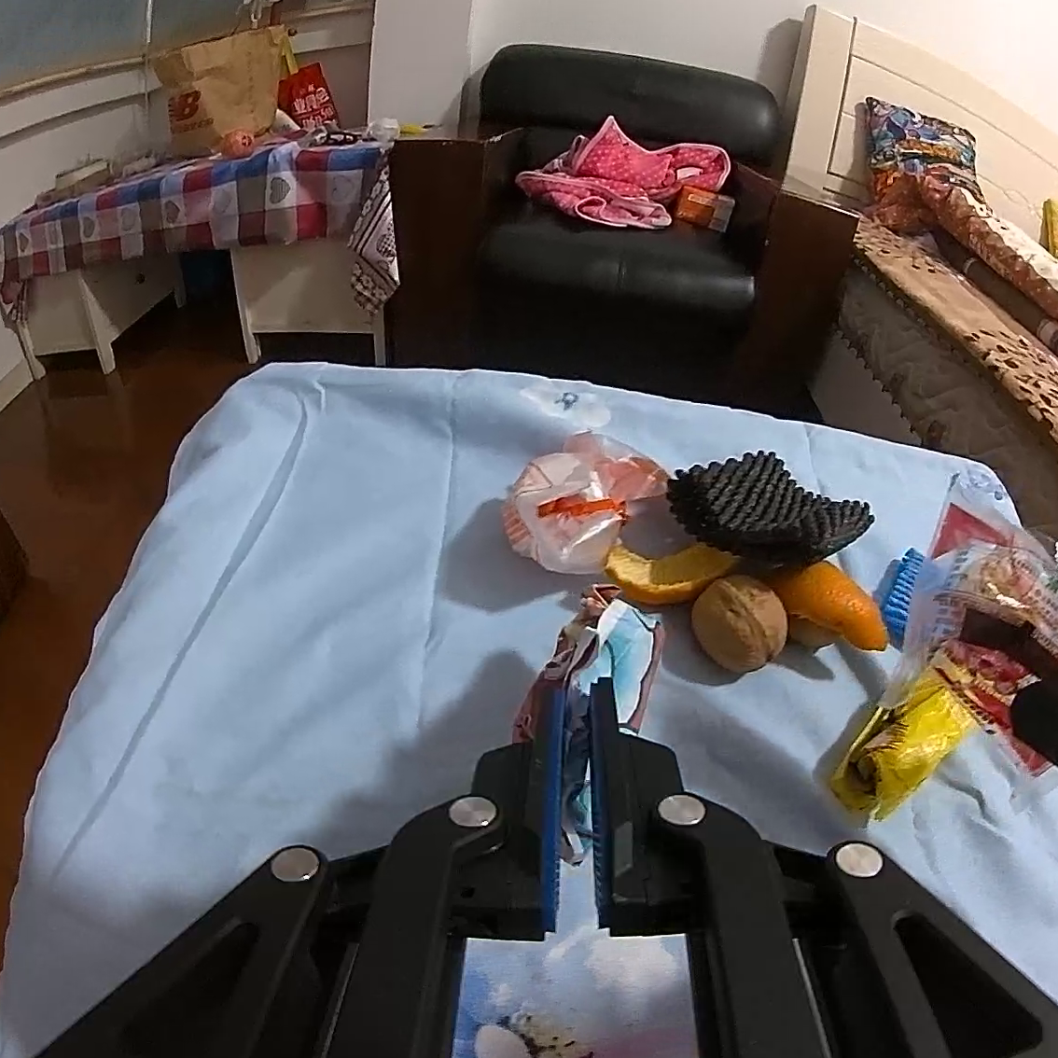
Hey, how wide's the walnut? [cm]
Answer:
3.9
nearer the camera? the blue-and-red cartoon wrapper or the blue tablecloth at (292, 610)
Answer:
blue-and-red cartoon wrapper
